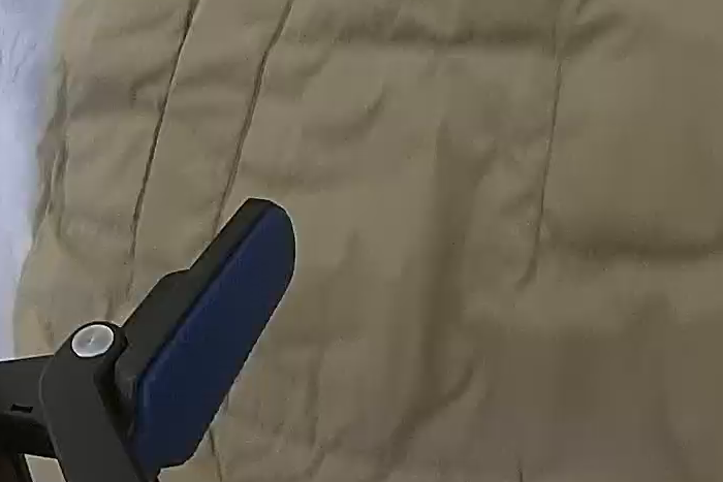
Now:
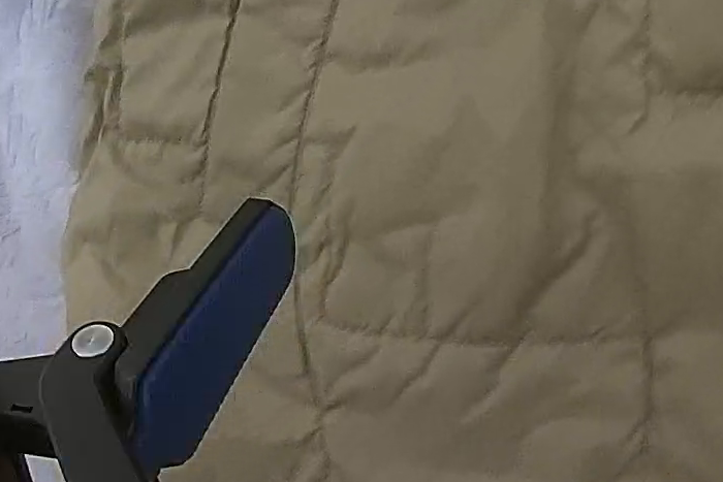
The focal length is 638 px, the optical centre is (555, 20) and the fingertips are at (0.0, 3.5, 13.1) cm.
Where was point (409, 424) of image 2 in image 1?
out of view
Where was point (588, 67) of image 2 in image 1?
[481, 215]
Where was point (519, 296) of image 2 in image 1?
[398, 424]
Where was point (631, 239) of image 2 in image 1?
[511, 388]
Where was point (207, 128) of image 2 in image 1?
[135, 221]
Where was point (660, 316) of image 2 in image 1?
[535, 460]
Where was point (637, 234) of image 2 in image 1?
[517, 384]
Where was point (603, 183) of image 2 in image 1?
[487, 331]
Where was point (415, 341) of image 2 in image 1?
[305, 446]
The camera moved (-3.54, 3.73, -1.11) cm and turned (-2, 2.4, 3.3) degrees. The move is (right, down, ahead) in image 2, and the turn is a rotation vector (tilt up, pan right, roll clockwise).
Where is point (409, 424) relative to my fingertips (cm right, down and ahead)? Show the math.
In image 1: out of view, so can't triangulate
Depth: about 15.9 cm
Right of the camera: about -4.4 cm
Down from the camera: about 12.0 cm
From the fingertips = (right, down, depth) - fingertips = (-4.4, 12.0, 15.9) - (0.0, 3.5, 13.1) = (-4.4, 8.5, 2.8) cm
Between the fingers? no
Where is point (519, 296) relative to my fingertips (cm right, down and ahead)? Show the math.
In image 1: (398, 424)
Lens distortion: too large to triangulate
Depth: about 17.1 cm
Right of the camera: about -1.0 cm
Down from the camera: about 7.9 cm
From the fingertips = (right, down, depth) - fingertips = (-1.0, 7.9, 17.1) - (0.0, 3.5, 13.1) = (-1.0, 4.4, 4.0) cm
Between the fingers? no
